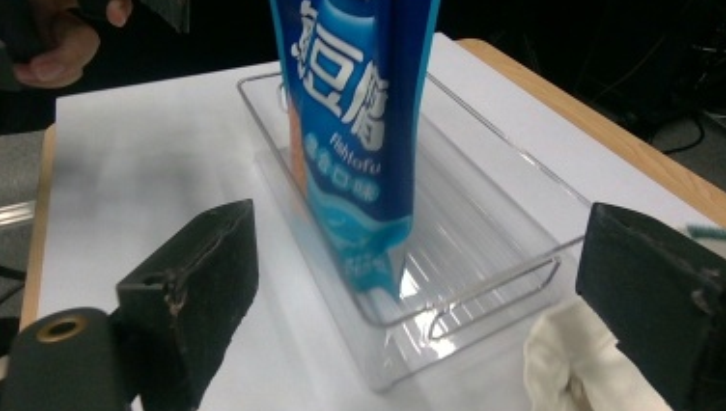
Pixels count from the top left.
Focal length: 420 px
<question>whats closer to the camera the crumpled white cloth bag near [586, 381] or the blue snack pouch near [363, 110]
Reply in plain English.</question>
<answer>The crumpled white cloth bag, I think.</answer>
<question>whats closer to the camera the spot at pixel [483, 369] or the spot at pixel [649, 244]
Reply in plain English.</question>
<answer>The spot at pixel [649, 244], I think.</answer>
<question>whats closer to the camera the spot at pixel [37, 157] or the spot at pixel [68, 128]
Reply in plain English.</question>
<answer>The spot at pixel [68, 128], I think.</answer>
